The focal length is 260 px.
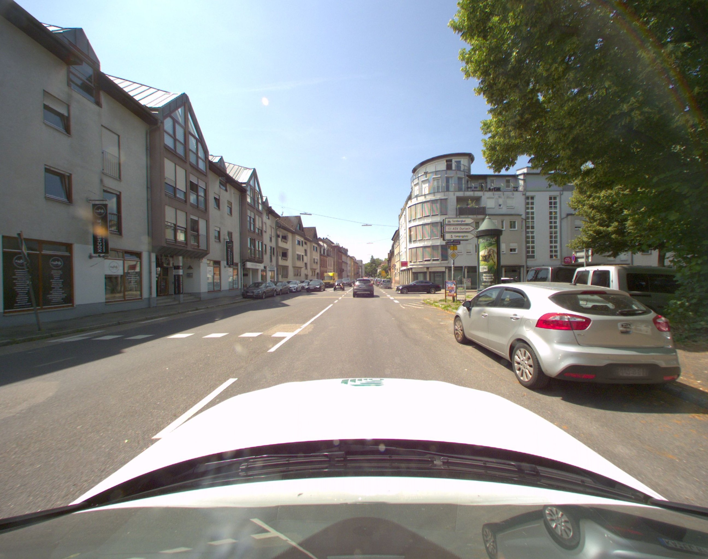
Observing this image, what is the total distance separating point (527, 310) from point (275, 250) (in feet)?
126

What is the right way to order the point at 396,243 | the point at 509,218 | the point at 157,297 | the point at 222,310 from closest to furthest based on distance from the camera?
the point at 222,310, the point at 157,297, the point at 509,218, the point at 396,243

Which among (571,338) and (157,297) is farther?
(157,297)

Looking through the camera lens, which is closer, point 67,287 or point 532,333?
point 532,333

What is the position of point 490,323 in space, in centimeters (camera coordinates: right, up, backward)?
(234, -80, -472)

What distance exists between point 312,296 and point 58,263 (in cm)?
1537

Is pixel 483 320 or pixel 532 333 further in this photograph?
pixel 483 320

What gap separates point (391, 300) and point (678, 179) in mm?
13276

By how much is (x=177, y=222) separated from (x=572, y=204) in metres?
29.2

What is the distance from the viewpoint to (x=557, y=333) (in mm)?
3336

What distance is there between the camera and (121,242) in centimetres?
1327

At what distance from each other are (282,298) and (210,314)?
33.5 feet

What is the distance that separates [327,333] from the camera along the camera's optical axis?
7306 mm

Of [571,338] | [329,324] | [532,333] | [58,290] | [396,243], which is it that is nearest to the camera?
[571,338]

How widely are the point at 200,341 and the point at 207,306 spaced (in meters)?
10.8

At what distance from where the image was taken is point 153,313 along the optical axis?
1259 centimetres

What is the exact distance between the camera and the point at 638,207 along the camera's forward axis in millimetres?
6859

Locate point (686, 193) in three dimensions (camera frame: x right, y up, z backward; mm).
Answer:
(6905, 1765, -5588)

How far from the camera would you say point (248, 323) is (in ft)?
29.5

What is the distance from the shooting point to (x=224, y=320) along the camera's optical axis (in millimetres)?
10280

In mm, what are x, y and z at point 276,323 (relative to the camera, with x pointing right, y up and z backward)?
(-2783, -1529, -8916)

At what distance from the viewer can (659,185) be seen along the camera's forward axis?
5993 mm

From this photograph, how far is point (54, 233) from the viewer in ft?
33.8
